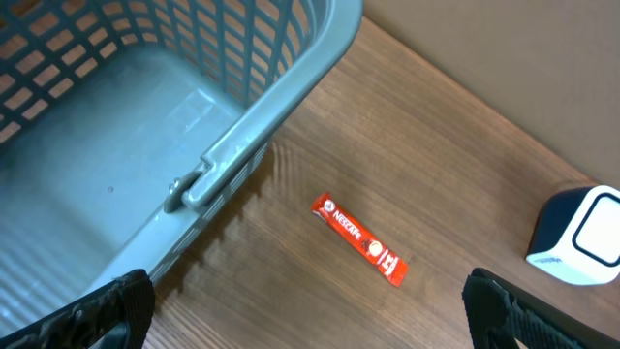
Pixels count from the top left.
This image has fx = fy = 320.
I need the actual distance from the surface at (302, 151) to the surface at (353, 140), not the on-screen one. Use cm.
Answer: 7.8 cm
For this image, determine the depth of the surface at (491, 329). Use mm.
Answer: 82 mm
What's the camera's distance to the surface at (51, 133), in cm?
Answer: 36.9 cm
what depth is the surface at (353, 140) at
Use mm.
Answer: 464 mm
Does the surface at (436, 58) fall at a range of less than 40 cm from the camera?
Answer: no
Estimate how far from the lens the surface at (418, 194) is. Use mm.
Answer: 458 mm
